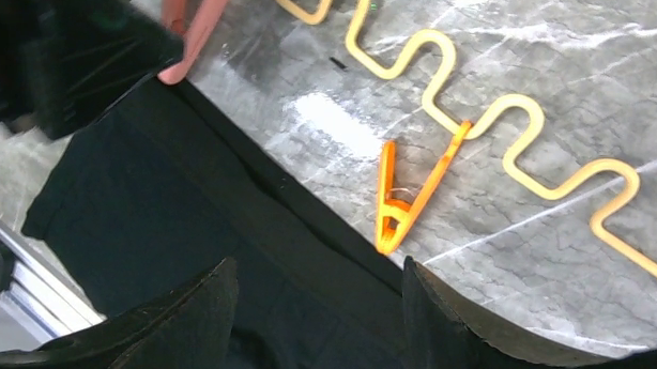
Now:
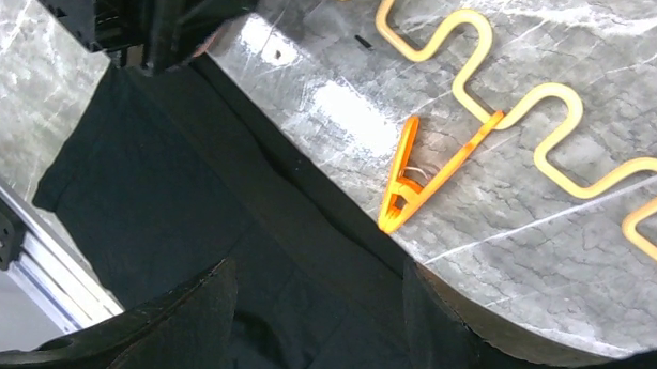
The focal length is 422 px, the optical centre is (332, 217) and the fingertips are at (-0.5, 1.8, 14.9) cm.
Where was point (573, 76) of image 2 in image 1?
[536, 88]
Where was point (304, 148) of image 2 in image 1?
[288, 166]
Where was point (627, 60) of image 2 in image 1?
[585, 72]
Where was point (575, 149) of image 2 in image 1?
[543, 155]
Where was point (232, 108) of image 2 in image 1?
[215, 131]
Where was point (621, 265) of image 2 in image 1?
[594, 263]
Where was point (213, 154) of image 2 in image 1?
[199, 176]
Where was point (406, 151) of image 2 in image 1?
[388, 171]
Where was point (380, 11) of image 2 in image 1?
[349, 33]
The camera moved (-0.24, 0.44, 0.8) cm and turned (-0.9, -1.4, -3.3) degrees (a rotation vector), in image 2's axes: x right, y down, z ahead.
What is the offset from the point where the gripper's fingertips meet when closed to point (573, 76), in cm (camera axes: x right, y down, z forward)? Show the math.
Same point in image 1: (536, 88)
Lens distortion: small
With the camera's turn undone = (536, 88) rotated by (0.9, 1.4, 3.3) degrees = (557, 92)
Parallax in x = 557 - 573 = -16 px
Pixels from centre = 557 - 332 = 225 px
Depth = (focal length × move right - pixels from centre × move ahead) / parallax = (422 × (-0.24) - 225 × 0.8) / (-16) = (-101.28 - 180) / (-16) = -281.28 / (-16) = 17.6 cm
Right of the camera ≈ 10.2 cm
Down from the camera ≈ -5.9 cm
From the fingertips = (right, down, depth) - fingertips = (10.2, -5.9, 17.6) - (-0.5, 1.8, 14.9) = (10.7, -7.7, 2.7) cm
If I closed now, would that point be between the fingertips? no
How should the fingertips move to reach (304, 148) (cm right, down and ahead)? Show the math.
Same point in image 1: (288, 166)
Lens distortion: small
With the camera's turn undone = (288, 166) rotated by (0.9, 1.4, 3.3) degrees = (302, 157)
Parallax in y = 157 - 148 = 9 px, too small to triangulate
Estimated depth ≈ 24.0 cm
Right of the camera = (x - centre x) × depth / focal length = (304 - 332) × 24.0 / 422 = -1.6 cm
Down from the camera = (y - centre y) × depth / focal length = (148 - 217) × 24.0 / 422 = -3.9 cm
From the fingertips = (right, down, depth) - fingertips = (-1.6, -3.9, 24.0) - (-0.5, 1.8, 14.9) = (-1.1, -5.7, 9.1) cm
If I closed now, would that point be between the fingertips? no
